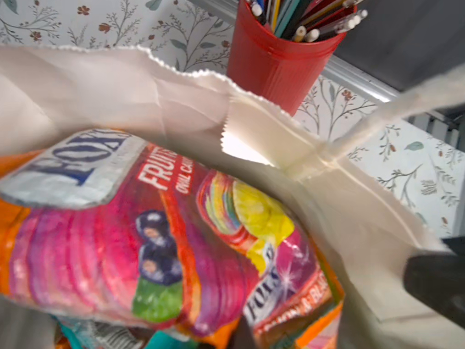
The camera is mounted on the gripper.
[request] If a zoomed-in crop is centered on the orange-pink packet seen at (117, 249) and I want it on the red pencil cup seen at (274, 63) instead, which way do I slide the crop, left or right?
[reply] right
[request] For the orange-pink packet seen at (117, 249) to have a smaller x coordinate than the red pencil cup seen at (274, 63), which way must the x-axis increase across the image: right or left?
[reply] right
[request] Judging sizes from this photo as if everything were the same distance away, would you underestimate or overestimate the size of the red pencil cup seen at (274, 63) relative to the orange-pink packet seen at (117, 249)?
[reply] underestimate
